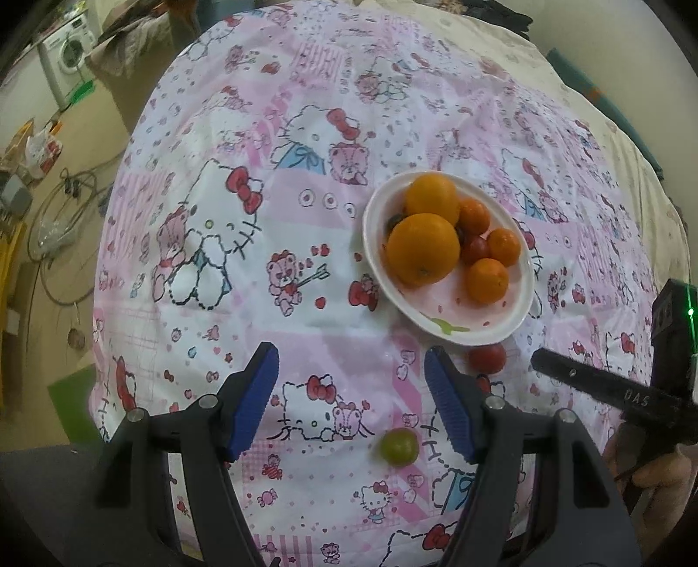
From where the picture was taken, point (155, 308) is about 0.170 metres away.
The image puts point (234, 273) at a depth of 0.196 metres.
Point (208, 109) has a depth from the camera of 0.242 metres.
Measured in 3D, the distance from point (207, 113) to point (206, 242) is 0.184 metres.
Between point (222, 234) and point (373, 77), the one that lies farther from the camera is point (373, 77).
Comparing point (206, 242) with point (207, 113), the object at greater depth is point (207, 113).
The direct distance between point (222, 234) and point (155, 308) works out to 0.083 metres.
